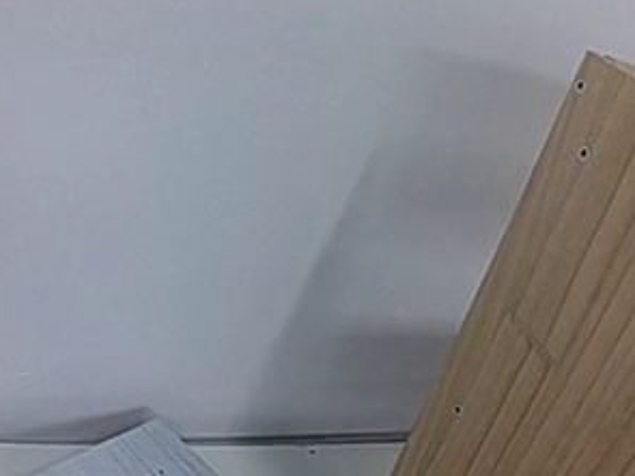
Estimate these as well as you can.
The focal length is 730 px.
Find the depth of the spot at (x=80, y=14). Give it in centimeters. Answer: 49.1 cm, roughly.
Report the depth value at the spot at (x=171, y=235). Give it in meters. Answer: Depth: 0.608 m.
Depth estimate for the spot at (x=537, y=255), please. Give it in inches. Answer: That's 18.3 in.
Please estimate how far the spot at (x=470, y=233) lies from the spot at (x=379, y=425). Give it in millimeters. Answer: About 255 mm apart.
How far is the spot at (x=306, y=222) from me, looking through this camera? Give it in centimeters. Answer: 64.5 cm.
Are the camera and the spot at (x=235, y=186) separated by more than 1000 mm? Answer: no
